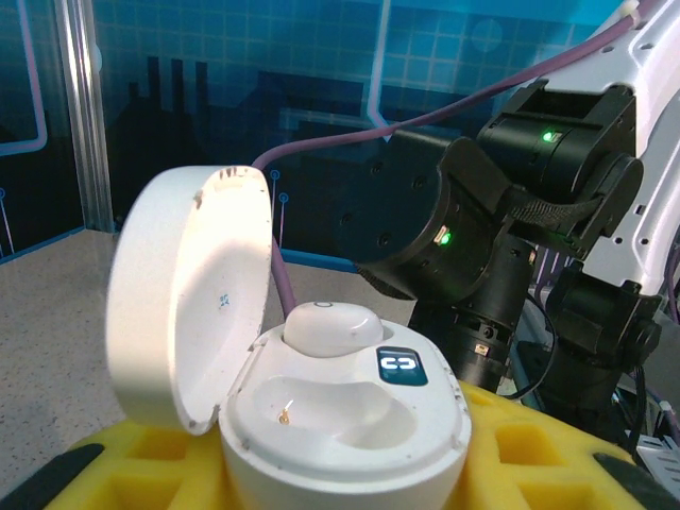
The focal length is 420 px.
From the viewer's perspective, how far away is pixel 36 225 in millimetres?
683

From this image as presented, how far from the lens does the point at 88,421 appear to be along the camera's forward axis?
349 millimetres

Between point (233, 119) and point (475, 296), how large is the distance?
0.608 m

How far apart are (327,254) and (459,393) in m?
0.703

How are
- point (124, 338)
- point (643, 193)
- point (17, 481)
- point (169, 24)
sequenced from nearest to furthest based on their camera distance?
point (124, 338) < point (17, 481) < point (643, 193) < point (169, 24)

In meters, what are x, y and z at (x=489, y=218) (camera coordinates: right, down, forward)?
(0.070, -0.017, 0.194)

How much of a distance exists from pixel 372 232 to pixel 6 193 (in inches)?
27.18

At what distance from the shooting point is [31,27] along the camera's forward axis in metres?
0.617

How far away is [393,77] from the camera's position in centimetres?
64.3

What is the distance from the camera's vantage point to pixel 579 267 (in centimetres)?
38.7

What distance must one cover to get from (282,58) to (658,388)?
0.686 meters

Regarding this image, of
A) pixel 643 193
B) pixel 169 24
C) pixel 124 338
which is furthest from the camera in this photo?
pixel 169 24

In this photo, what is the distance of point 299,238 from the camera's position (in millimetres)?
766

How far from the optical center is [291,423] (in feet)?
0.198

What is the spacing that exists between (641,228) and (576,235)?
0.203 m

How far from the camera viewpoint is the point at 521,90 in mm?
249

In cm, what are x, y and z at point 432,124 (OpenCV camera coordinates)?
(14.9, -20.8, 66.3)

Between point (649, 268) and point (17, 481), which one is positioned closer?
point (17, 481)

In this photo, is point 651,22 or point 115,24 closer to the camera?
point 651,22

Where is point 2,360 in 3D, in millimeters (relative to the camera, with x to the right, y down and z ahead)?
(-335, 106, 407)

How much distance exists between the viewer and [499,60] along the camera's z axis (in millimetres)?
613

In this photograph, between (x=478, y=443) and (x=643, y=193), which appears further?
(x=643, y=193)

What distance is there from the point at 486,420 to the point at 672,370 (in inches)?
24.14
